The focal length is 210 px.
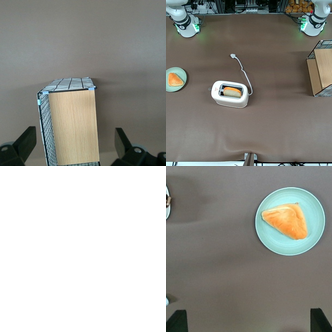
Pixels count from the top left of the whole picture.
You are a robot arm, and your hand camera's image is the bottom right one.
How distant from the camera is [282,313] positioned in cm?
70.7

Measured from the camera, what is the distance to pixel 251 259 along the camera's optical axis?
0.657 metres

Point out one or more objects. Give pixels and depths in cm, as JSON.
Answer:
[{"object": "plate", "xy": [315, 221], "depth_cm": 59.1}]

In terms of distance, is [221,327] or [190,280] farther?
[221,327]

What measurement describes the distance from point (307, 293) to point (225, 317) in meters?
0.287

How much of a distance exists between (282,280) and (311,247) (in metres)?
0.142

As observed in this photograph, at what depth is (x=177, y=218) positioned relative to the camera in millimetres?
639

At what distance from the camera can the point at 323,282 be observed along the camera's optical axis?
659 millimetres

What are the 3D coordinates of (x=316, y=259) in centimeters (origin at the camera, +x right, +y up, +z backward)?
(20.9, -3.2, -63.6)

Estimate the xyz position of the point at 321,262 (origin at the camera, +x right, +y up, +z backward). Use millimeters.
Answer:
(225, -41, -638)

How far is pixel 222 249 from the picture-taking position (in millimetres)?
656

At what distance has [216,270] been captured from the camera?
680mm

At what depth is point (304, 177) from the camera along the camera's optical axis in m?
0.564

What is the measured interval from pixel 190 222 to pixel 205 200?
0.081 metres

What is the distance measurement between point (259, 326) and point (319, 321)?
0.654 m

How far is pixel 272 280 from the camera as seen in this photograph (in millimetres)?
673

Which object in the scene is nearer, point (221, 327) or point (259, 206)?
point (259, 206)

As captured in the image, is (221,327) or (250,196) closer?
(250,196)
